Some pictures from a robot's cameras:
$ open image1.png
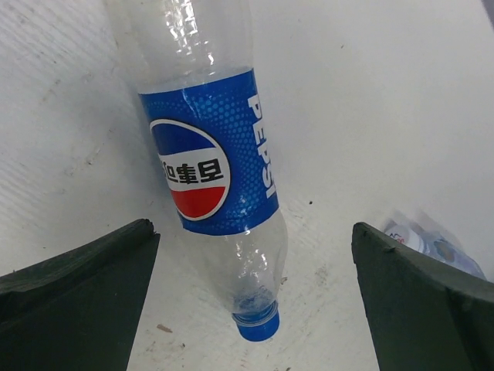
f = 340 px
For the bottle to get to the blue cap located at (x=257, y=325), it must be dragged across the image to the left.
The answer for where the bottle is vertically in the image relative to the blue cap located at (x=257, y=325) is up.
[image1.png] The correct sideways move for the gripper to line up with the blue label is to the left.
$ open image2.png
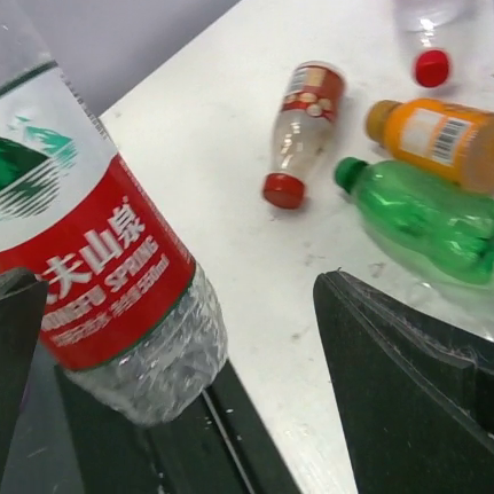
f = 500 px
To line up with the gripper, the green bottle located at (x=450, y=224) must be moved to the left in this image.
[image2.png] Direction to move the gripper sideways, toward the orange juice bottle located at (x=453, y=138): right.
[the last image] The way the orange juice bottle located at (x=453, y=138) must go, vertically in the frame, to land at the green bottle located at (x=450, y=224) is down.
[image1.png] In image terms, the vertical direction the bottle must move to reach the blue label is up.
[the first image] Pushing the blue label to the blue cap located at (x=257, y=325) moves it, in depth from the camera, farther
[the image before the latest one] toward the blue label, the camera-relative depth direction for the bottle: closer
